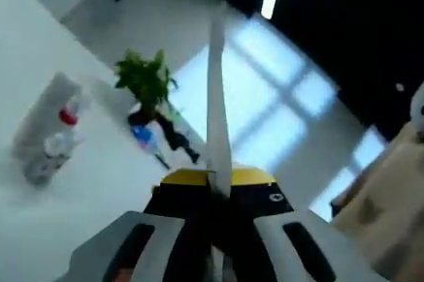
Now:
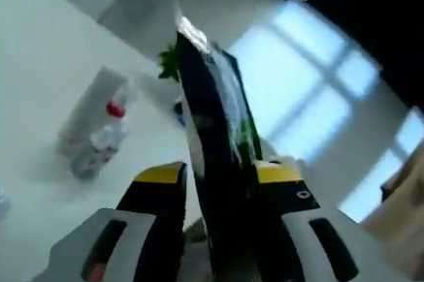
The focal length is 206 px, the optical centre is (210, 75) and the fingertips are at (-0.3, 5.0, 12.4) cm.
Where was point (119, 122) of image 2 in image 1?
[71, 130]
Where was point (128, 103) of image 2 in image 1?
[80, 111]
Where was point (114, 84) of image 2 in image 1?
[68, 91]
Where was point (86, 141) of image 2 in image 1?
[40, 147]
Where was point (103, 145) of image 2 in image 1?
[55, 152]
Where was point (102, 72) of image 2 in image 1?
[57, 77]
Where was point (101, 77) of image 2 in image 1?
[56, 82]
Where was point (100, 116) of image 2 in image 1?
[53, 122]
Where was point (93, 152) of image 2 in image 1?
[46, 158]
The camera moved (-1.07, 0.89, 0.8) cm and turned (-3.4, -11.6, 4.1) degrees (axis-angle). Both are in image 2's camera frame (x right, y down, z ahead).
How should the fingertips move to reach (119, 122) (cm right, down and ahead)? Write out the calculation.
Match in image 1: (71, 130)
Lens distortion: too large to triangulate
Estimated depth ≈ 32.9 cm
Right of the camera ≈ -15.8 cm
Down from the camera ≈ 8.2 cm
Offset = (right, down, depth) - fingertips = (-15.8, 8.2, 32.9) - (-0.3, 5.0, 12.4) = (-15.5, 3.2, 20.5) cm
Between the fingers? no
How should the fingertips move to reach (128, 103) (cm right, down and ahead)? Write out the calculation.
Match in image 1: (80, 111)
Lens distortion: too large to triangulate
Estimated depth ≈ 34.3 cm
Right of the camera ≈ -14.5 cm
Down from the camera ≈ 4.9 cm
Offset = (right, down, depth) - fingertips = (-14.5, 4.9, 34.3) - (-0.3, 5.0, 12.4) = (-14.2, -0.1, 21.9) cm
Between the fingers? no
